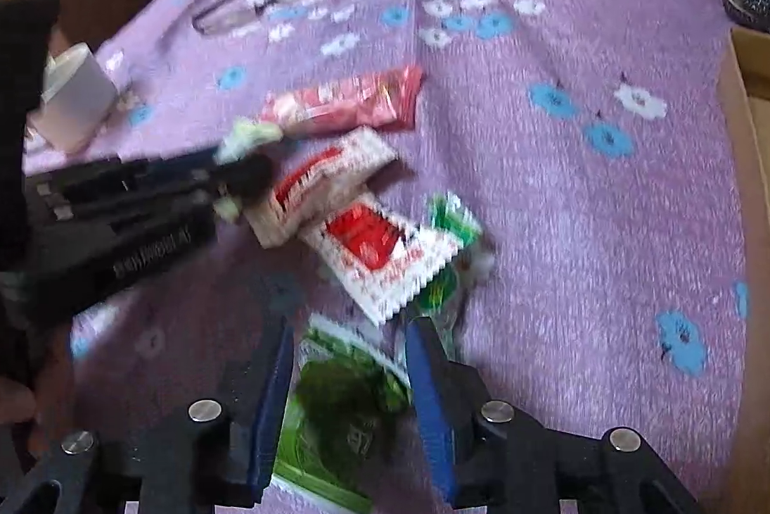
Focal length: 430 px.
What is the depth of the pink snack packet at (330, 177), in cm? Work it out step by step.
Actual span ≈ 7.3 cm
Edge pixels: (253, 229), (385, 142)
Span in pixels = √((385 - 253)² + (229 - 142)²) = 158 px
Distance from the camera = focal length × actual span / span in pixels = 430 × 7.3 / 158 = 19.9 cm
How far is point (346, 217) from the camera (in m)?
0.178
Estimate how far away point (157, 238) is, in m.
0.132
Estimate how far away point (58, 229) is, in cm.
11.9
